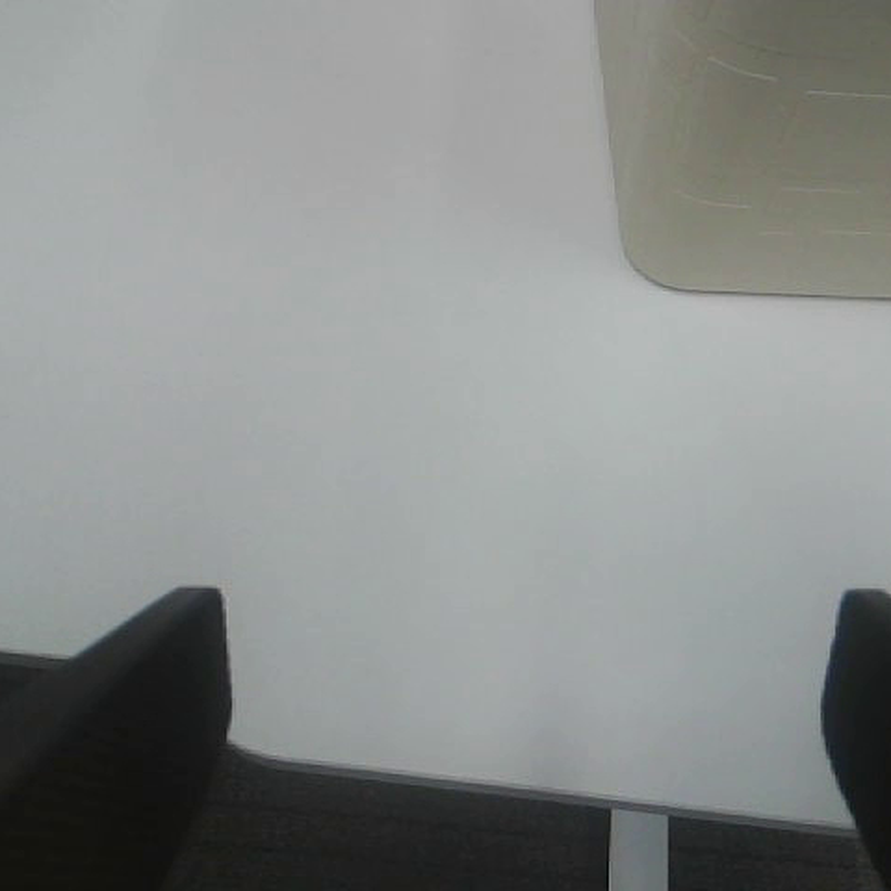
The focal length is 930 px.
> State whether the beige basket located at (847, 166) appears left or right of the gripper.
Right, judging by the image.
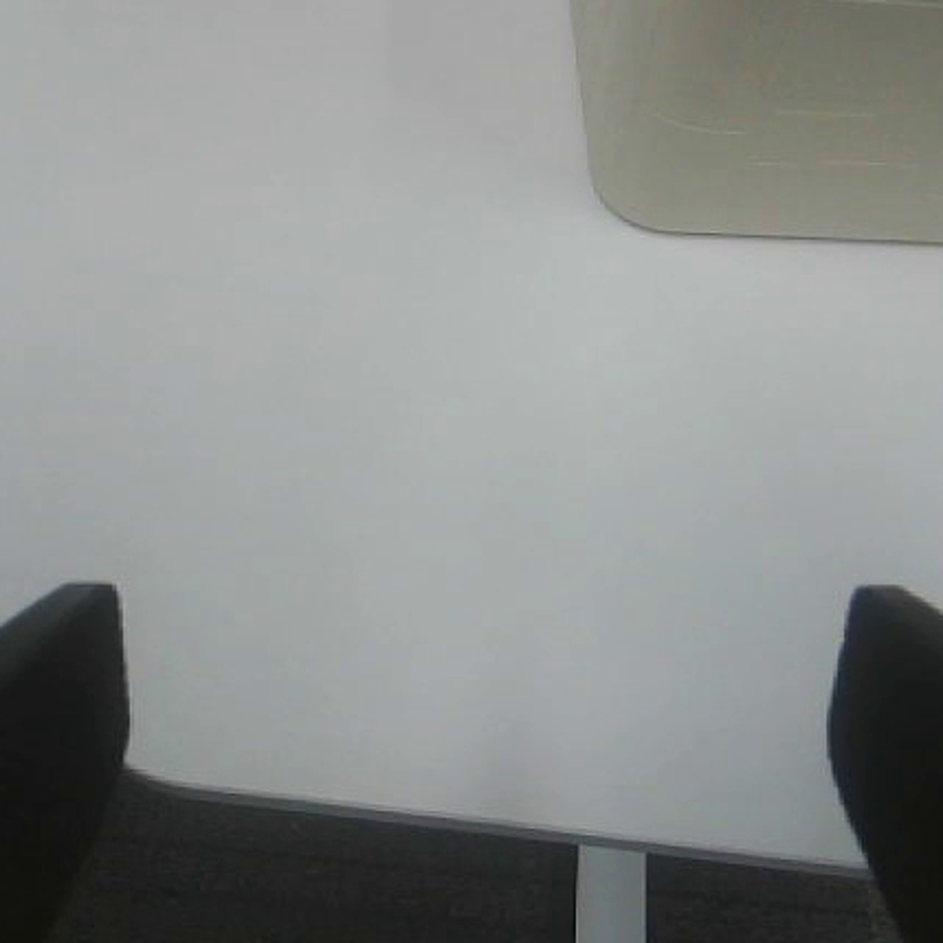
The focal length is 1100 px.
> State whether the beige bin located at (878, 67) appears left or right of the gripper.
Right, judging by the image.
